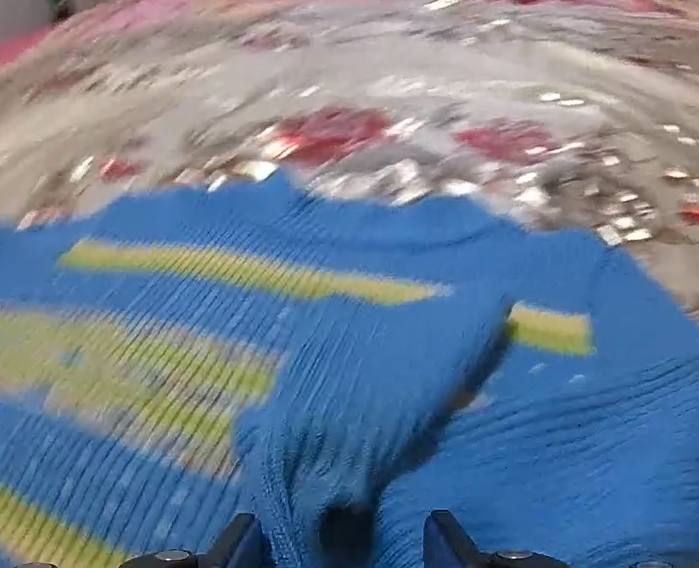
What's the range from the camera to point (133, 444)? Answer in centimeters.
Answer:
Close to 22.2 cm.
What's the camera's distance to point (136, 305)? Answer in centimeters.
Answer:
29.4 cm, roughly.
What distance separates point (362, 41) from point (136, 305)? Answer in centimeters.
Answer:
Estimated: 47.8 cm.
